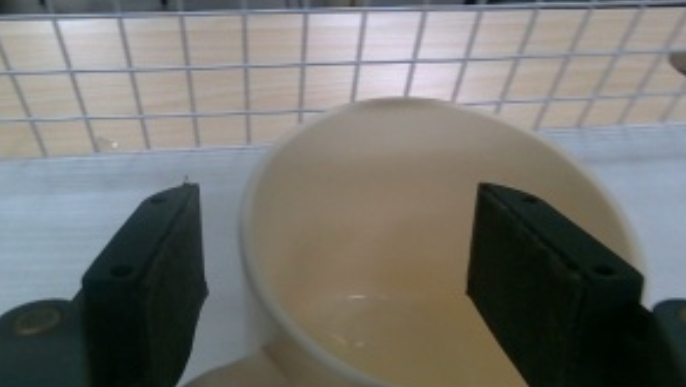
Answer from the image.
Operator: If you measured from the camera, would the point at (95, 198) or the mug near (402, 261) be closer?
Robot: the mug near (402, 261)
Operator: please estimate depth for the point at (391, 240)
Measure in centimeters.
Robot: 18.1 cm
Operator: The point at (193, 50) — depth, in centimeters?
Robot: 33.0 cm
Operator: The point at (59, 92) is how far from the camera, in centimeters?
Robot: 28.4 cm
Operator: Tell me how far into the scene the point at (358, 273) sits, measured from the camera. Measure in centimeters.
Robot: 18.5 cm
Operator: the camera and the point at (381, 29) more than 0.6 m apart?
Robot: no
